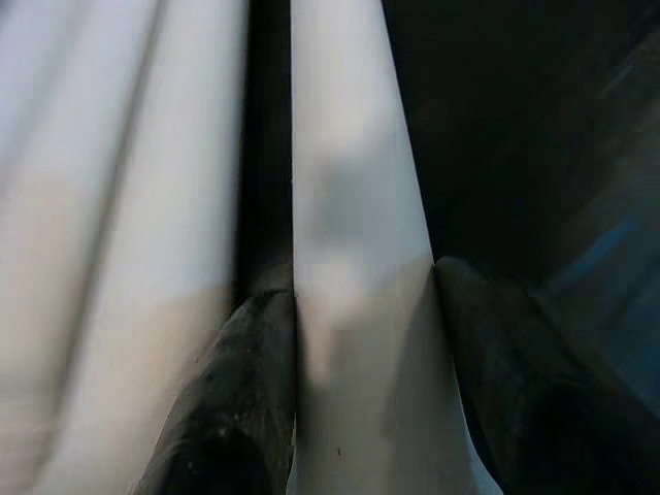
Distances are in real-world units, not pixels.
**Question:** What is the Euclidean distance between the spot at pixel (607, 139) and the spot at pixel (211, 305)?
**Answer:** They're about 0.120 meters apart.

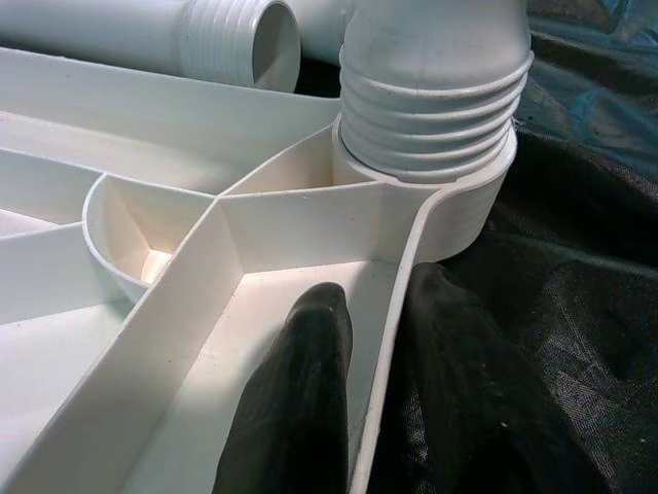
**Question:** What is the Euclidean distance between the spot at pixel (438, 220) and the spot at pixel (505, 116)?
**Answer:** They're about 0.029 meters apart.

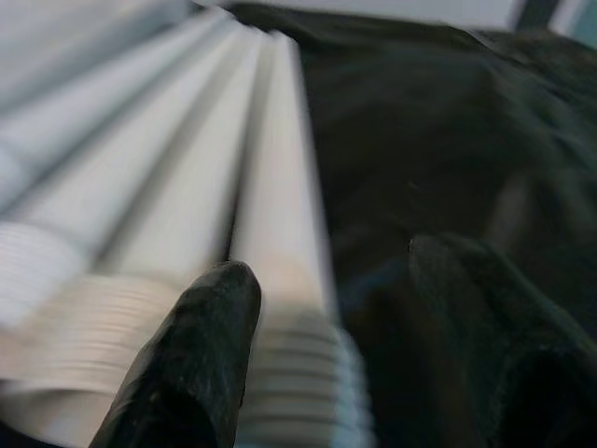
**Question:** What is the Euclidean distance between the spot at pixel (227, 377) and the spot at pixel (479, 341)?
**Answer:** They're about 0.046 meters apart.

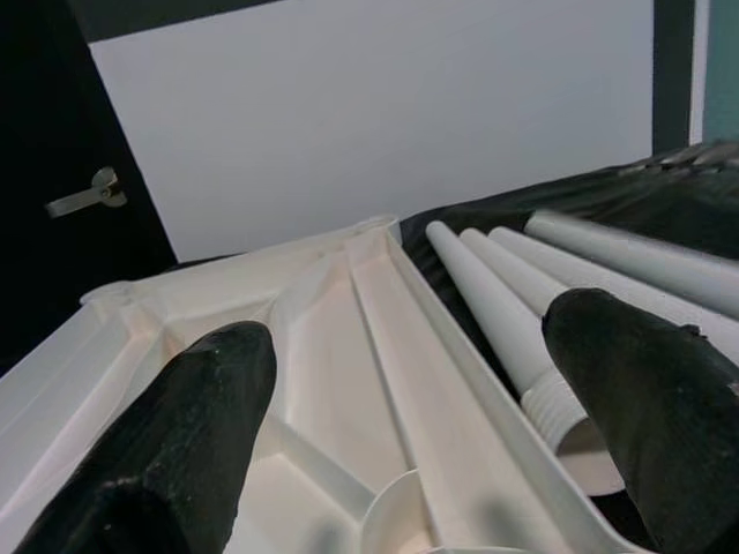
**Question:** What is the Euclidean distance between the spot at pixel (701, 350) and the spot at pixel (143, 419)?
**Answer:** They're about 0.082 meters apart.

